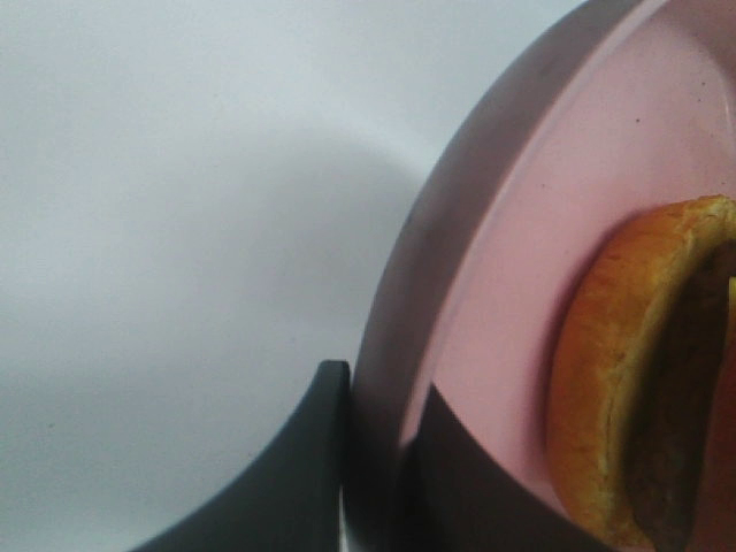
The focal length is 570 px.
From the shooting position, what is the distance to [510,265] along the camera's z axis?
12.8cm

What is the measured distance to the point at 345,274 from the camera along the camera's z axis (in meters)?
0.308

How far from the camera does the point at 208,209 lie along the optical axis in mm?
250

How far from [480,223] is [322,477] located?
0.130 feet

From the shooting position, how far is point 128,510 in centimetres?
25.1

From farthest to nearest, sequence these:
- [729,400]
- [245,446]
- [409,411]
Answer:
[245,446] > [729,400] > [409,411]

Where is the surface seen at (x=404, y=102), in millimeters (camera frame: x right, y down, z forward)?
(19, -83, 313)

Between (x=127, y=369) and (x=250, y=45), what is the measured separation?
147mm

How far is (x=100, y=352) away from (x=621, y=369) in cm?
19.2

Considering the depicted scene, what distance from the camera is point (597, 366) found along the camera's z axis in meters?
0.138

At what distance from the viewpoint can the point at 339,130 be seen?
0.943ft

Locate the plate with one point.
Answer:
[506, 230]

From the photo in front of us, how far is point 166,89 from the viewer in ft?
0.751

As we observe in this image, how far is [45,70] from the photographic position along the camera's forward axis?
20.2 cm

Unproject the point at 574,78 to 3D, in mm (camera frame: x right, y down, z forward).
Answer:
(29, -25, 82)

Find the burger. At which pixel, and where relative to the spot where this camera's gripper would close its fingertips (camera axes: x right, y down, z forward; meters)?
(631,380), offset (0.061, -0.002, 0.014)

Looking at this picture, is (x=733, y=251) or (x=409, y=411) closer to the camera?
(x=409, y=411)

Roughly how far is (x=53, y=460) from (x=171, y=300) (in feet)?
0.245
